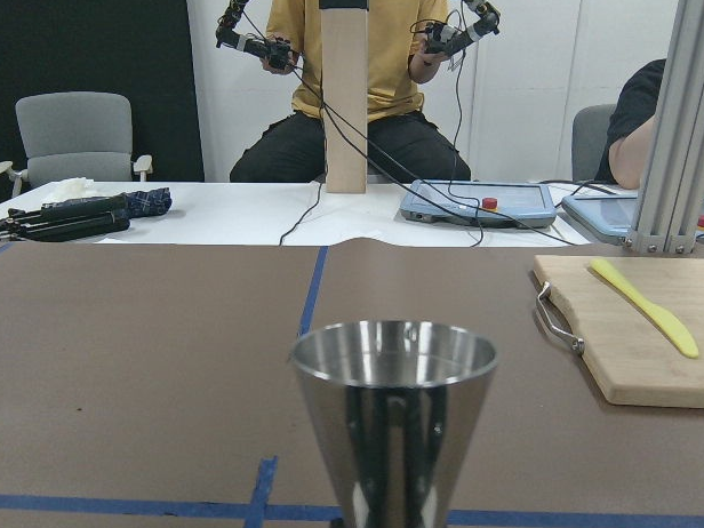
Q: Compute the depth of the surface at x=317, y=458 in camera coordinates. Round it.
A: 0.33 meters.
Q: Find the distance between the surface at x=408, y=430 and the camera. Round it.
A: 0.15 meters.
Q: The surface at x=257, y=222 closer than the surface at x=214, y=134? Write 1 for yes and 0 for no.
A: 1
